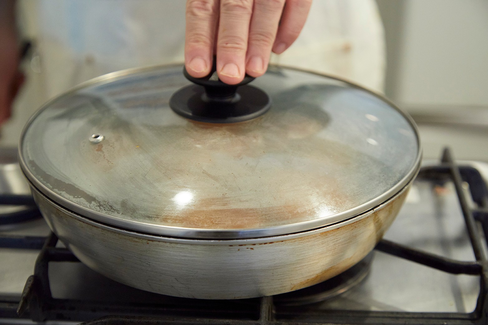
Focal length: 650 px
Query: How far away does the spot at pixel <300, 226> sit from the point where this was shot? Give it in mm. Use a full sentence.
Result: From where the picture was taken, the spot at pixel <300, 226> is about 398 mm away.
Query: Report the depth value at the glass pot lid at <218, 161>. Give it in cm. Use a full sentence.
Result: The camera sees the glass pot lid at <218, 161> at a depth of 43.8 cm.
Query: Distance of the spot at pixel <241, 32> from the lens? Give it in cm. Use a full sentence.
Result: The z-distance from the camera to the spot at pixel <241, 32> is 49.7 cm.
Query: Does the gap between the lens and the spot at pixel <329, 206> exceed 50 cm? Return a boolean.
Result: False
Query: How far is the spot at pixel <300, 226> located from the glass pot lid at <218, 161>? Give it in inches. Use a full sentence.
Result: The actual distance between the spot at pixel <300, 226> and the glass pot lid at <218, 161> is close to 3.0 in.
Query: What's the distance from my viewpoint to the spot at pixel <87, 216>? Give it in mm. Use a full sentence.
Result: From where the picture was taken, the spot at pixel <87, 216> is about 409 mm away.
